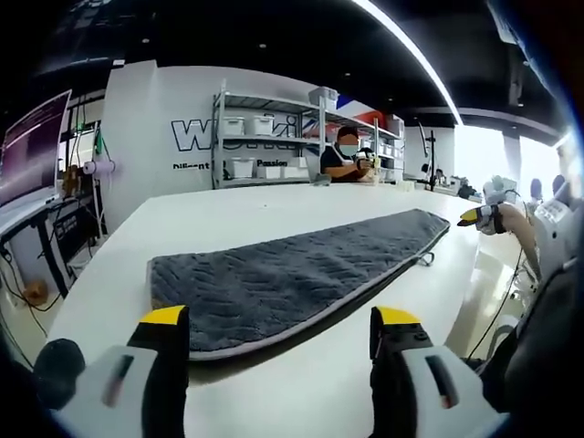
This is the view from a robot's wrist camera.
Report the depth value at pixel (x=363, y=183).
153.2 cm
The grey towel at pixel (x=292, y=274) — depth?
22.1 cm
Range to the white bench at pixel (x=274, y=214)?
55.0 cm
Tell me if pixel (x=251, y=301) is beyond 30 cm from the camera. Write 1 for yes and 0 for no.
0
Can you tell me which is farther away, pixel (x=171, y=192) or pixel (x=361, y=223)?
pixel (x=171, y=192)
Checking: how far is pixel (x=411, y=151) from my camera right now?
510.5 cm
Compare the depth of pixel (x=356, y=369) and pixel (x=253, y=111). Which is farther?
pixel (x=253, y=111)
